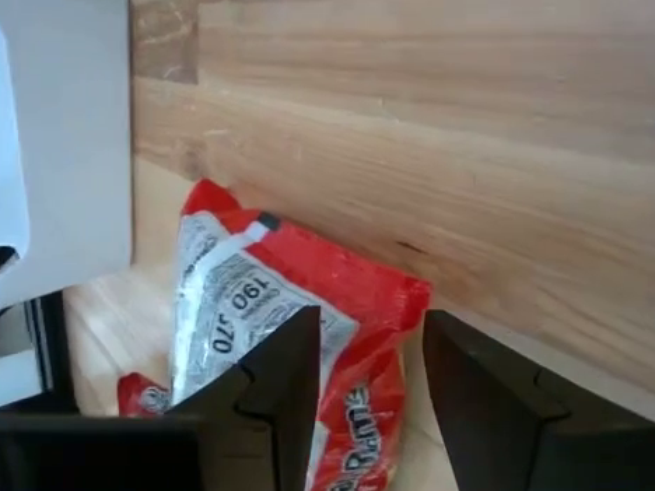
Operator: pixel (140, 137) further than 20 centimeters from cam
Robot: Yes.
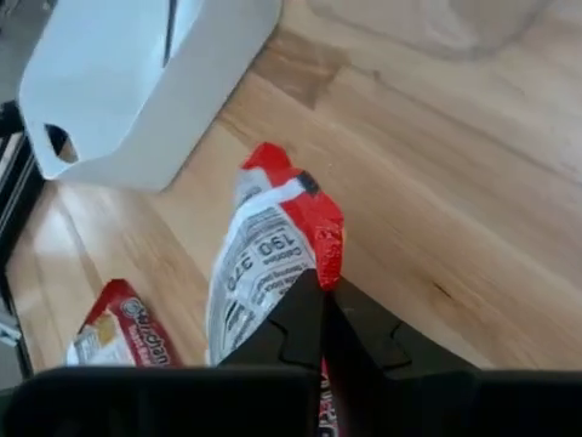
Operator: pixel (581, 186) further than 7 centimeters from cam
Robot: Yes.
